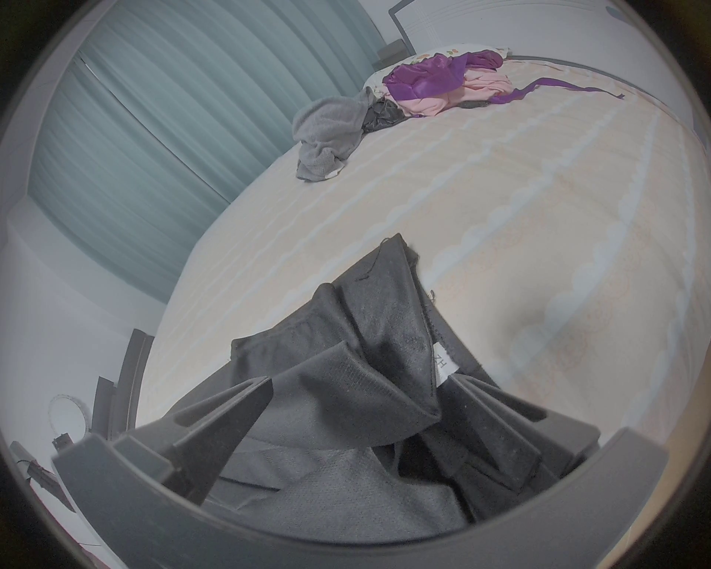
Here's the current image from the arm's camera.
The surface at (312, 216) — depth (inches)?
10.5 in

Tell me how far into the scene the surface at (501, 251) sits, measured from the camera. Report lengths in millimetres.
110 mm

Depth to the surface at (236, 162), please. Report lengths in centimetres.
113.8 cm

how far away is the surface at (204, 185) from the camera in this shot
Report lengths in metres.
1.151 m

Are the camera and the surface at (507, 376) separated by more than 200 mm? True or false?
false

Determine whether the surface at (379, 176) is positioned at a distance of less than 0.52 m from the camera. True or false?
true

